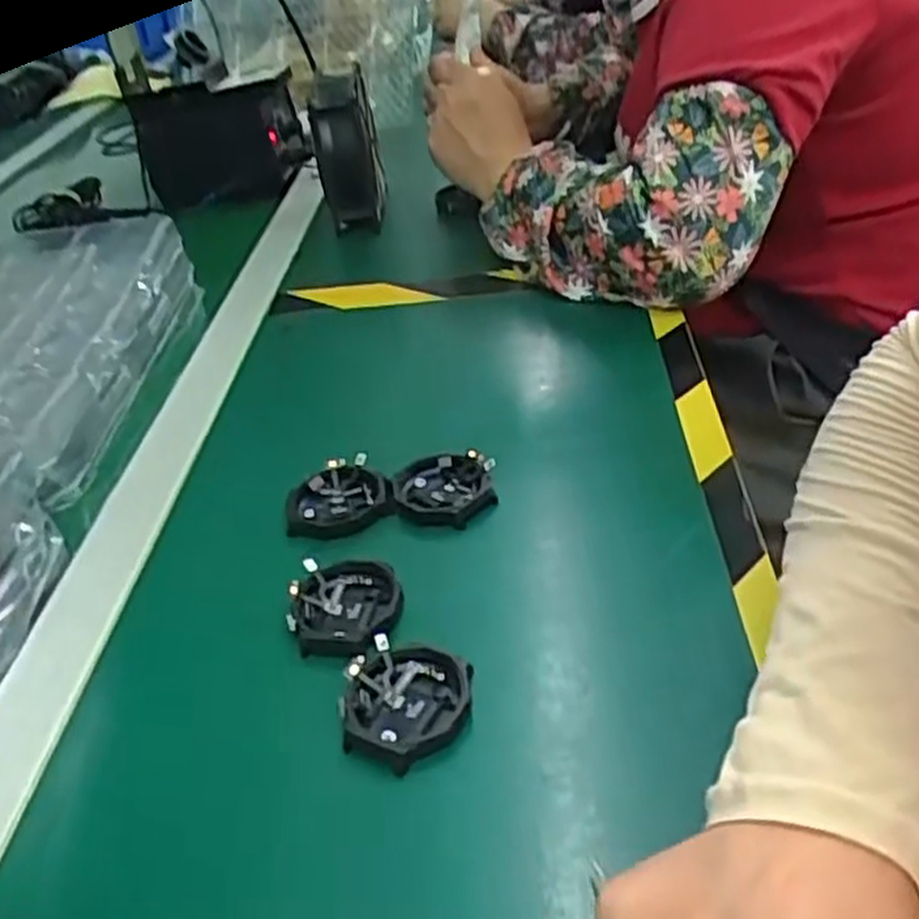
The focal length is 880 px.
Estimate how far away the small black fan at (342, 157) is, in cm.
73.5
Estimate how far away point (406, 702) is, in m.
0.34
